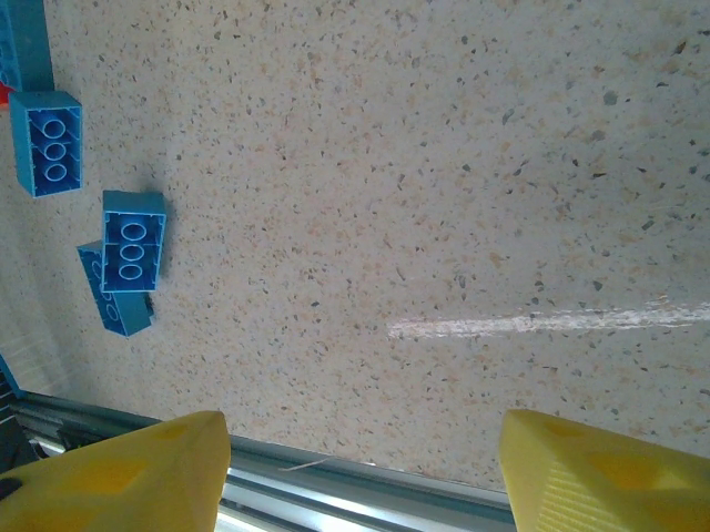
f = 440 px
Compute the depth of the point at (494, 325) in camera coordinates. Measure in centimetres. ~16.7 cm
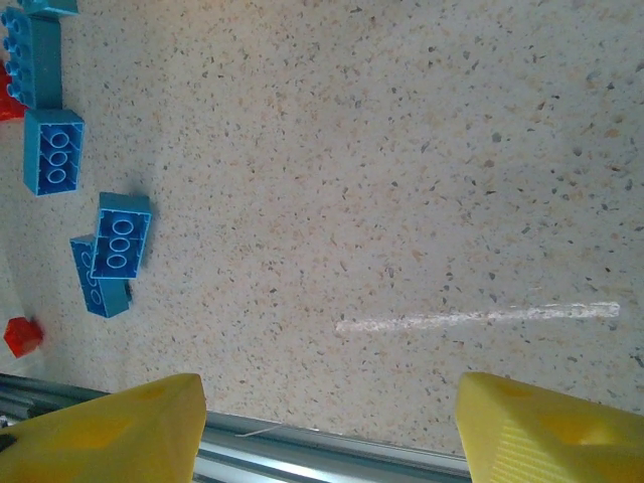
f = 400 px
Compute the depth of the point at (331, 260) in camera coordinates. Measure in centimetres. ~21.1 cm
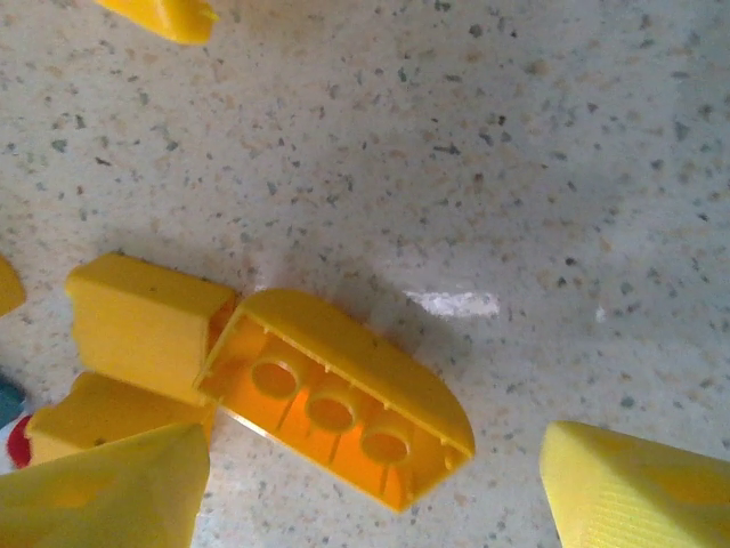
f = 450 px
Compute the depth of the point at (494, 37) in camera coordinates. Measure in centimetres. ~8.4 cm
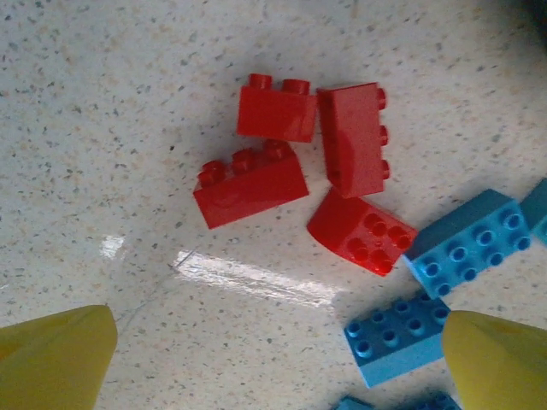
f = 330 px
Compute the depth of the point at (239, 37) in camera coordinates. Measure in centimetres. ~15.1 cm
